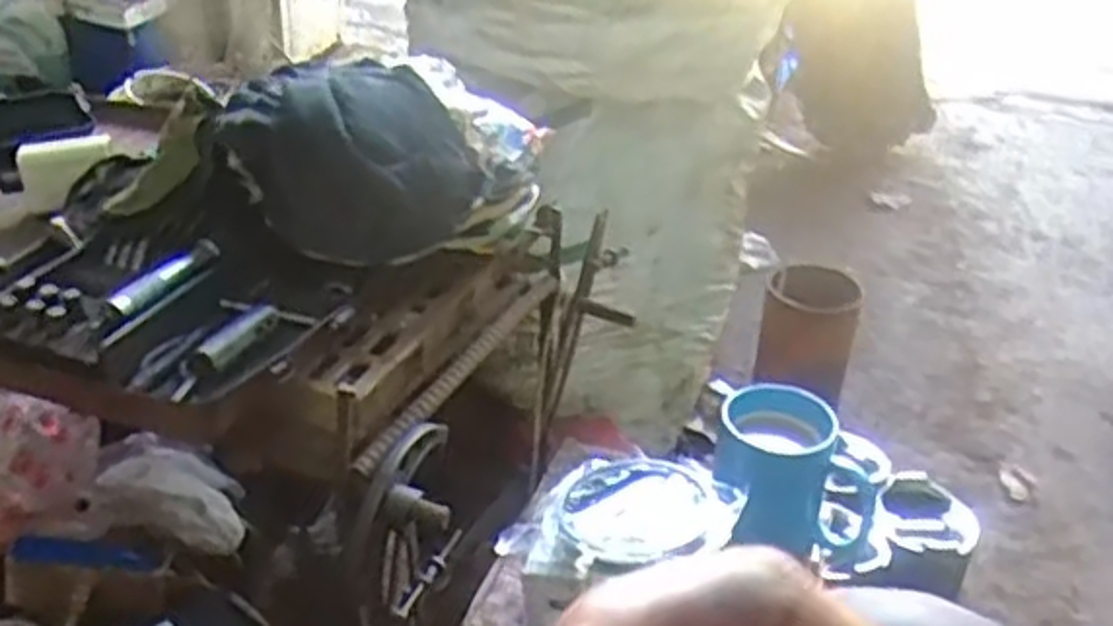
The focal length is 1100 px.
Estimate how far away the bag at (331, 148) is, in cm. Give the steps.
Opposite edges: (214, 143), (468, 143)
Actual size ≈ 16.4 cm
Size in pixels = 468 − 214 = 254 px
Depth = focal length × actual size / size in pixels = 1100 × 16.4 / 254 = 71.0 cm
